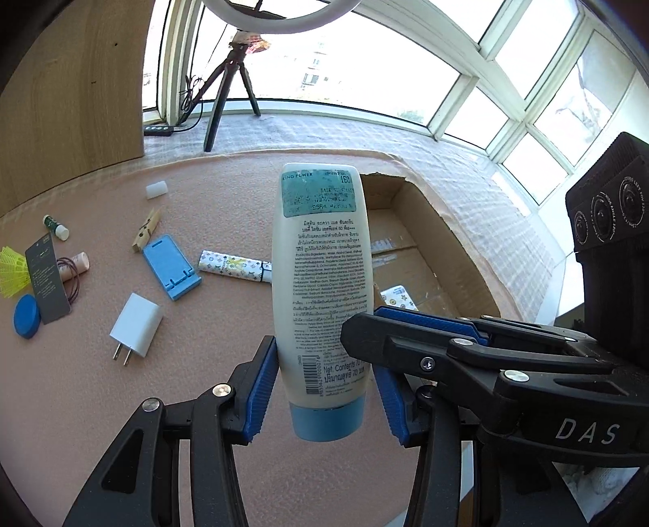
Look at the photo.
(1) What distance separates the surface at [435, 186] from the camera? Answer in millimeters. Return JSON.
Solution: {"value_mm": 540}
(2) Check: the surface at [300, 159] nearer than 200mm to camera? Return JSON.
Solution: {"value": false}
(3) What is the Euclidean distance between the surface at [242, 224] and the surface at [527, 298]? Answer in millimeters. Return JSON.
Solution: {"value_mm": 606}
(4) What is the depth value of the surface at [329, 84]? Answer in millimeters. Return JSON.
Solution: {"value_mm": 515}
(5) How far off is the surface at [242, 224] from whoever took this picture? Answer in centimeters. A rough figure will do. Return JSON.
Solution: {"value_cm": 28}
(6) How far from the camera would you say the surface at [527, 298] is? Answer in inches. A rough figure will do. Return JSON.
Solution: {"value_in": 17}
